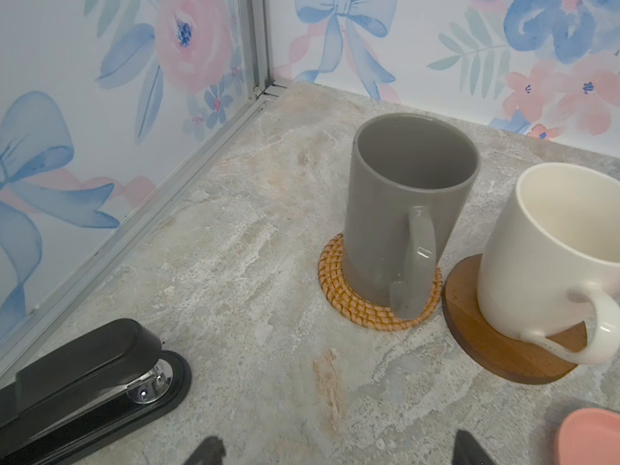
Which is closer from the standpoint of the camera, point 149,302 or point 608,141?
point 149,302

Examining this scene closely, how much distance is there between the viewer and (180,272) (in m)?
0.299

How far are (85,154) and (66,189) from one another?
0.112 feet

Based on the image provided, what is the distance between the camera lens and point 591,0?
37.5 centimetres

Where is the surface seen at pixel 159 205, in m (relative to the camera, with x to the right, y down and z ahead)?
(-0.169, -0.028, 0.416)

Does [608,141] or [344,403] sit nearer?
[344,403]

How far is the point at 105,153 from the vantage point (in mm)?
363

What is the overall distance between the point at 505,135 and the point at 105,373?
47.7 cm

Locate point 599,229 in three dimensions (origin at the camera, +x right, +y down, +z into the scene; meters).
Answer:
(0.187, -0.002, 0.217)

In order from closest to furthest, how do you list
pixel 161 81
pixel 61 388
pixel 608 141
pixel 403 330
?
pixel 61 388 < pixel 403 330 < pixel 161 81 < pixel 608 141

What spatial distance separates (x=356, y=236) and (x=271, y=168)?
0.179 metres

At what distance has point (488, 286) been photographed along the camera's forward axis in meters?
0.237

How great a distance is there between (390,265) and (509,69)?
360mm

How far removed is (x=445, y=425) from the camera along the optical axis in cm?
21.9

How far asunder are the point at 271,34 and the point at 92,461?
520 mm

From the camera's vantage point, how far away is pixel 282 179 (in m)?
0.379

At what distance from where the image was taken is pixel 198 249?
0.316 meters

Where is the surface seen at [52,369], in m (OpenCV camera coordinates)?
(-0.133, 0.067, 0.190)

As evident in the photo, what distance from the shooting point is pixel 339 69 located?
528 mm

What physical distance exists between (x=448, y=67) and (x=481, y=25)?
5.6 cm

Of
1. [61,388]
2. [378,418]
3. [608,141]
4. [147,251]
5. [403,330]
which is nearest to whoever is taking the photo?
[61,388]

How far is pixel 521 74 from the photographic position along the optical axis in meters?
0.440

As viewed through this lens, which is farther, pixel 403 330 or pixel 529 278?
pixel 403 330
